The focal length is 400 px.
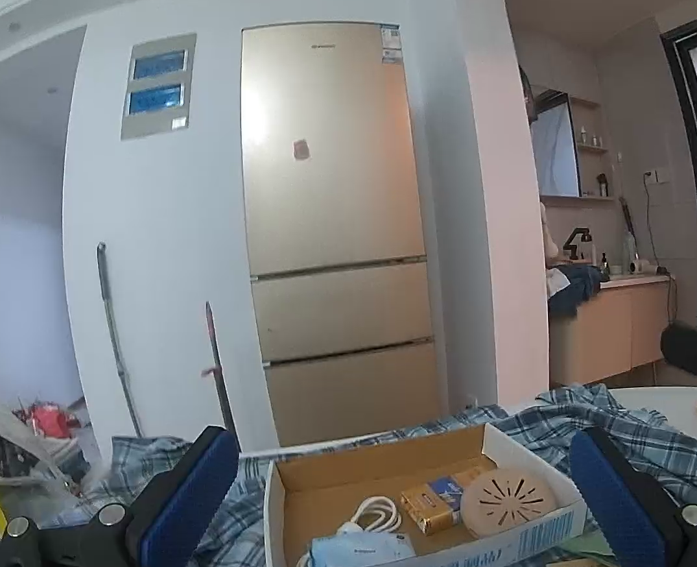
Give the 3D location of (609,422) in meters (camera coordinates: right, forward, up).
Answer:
(0.271, 0.335, -0.145)

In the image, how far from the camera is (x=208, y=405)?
5.174ft

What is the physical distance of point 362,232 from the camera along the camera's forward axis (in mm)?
1155

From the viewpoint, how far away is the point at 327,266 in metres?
1.141

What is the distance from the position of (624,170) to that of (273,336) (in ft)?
6.901

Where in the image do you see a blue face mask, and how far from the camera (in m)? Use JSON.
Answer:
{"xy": [350, 549], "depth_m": 0.226}

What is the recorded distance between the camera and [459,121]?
1402 millimetres

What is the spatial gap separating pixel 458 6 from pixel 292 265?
1207mm

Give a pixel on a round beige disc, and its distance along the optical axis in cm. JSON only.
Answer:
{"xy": [508, 501], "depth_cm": 26.9}

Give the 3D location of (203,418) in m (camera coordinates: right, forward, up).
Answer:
(-0.640, 1.574, -0.565)

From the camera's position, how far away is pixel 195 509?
0.086 metres

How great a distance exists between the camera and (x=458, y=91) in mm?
1378

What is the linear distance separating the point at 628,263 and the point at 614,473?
219.4cm

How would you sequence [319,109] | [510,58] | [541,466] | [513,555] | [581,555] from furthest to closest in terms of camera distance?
[510,58] > [319,109] > [541,466] > [513,555] > [581,555]

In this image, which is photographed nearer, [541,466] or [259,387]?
[541,466]

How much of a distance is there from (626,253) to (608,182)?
1.432 feet

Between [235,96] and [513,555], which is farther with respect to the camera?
[235,96]

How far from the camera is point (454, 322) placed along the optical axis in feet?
5.382

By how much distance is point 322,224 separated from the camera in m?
1.138
